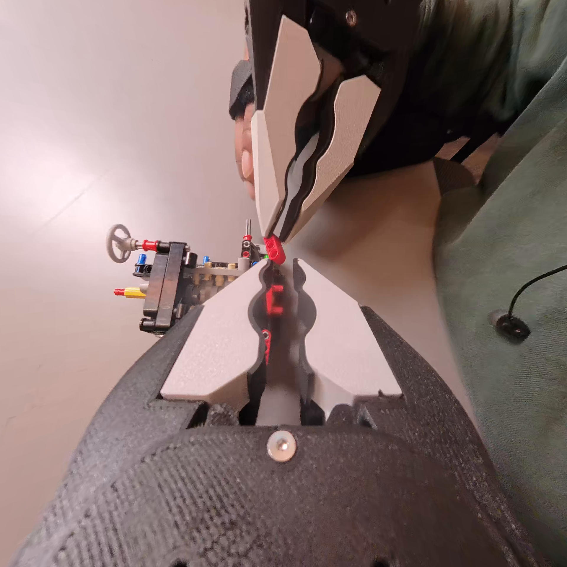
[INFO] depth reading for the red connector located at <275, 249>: 14 centimeters.
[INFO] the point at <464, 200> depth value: 23 centimeters.
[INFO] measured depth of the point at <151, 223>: 20 centimeters.
